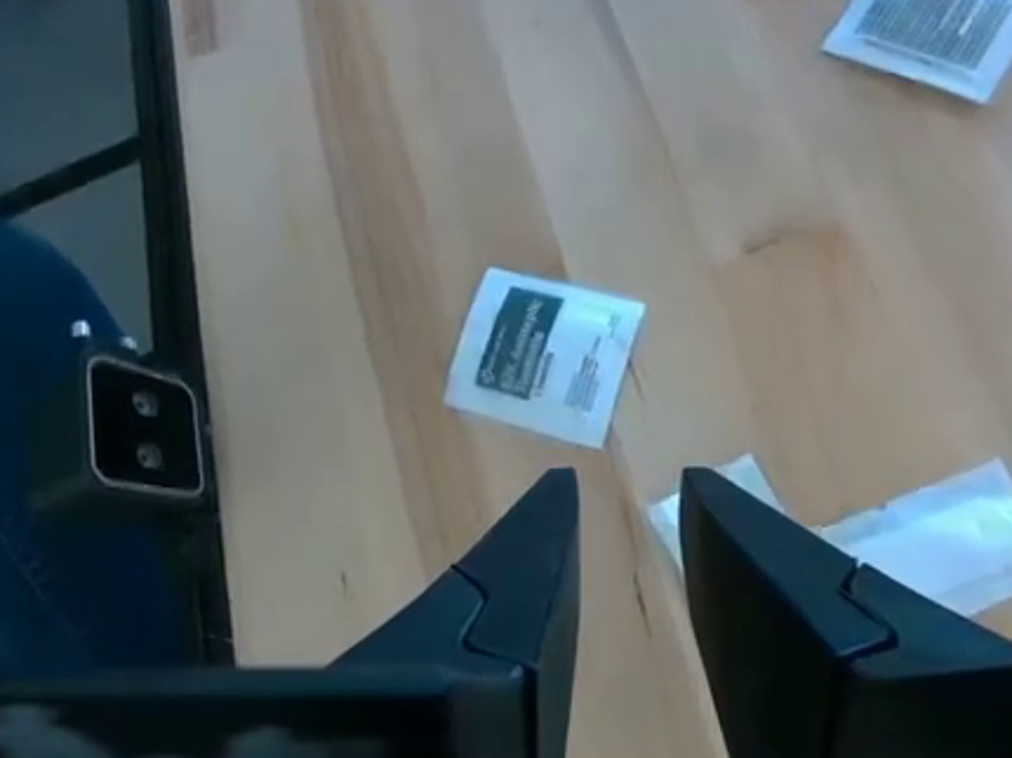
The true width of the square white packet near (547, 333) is 5.7 centimetres.
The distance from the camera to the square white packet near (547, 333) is 25.3 centimetres.
